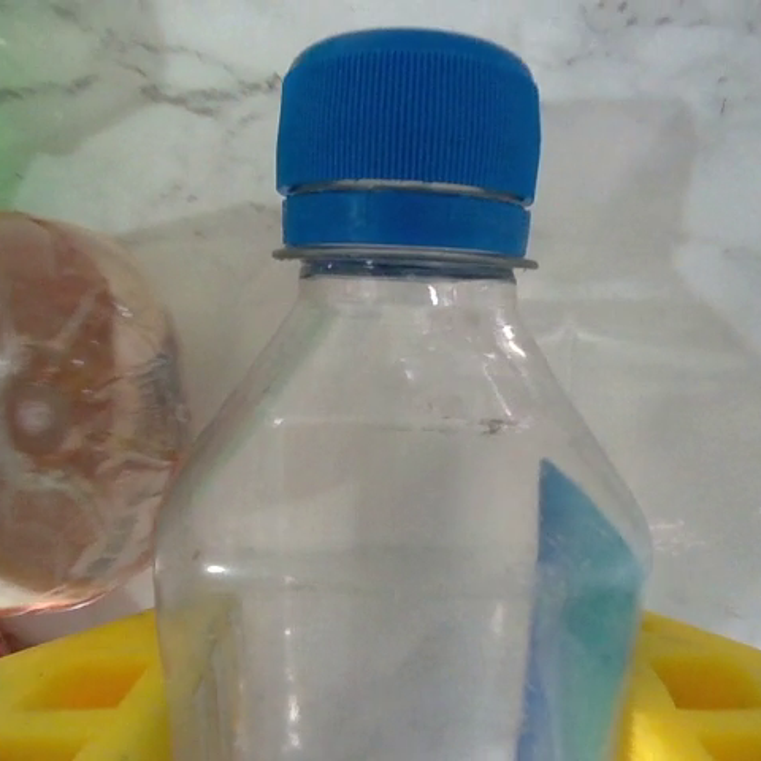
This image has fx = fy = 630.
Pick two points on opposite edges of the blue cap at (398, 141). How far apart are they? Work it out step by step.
Physical size: about 3.0 cm
Edge pixels: (278, 135), (539, 149)
Apparent size = sqrt((539 - 278)^2 + (149 - 135)^2) = 261 px
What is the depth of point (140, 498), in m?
0.096
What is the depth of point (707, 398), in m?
0.112
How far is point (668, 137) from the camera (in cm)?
10.6
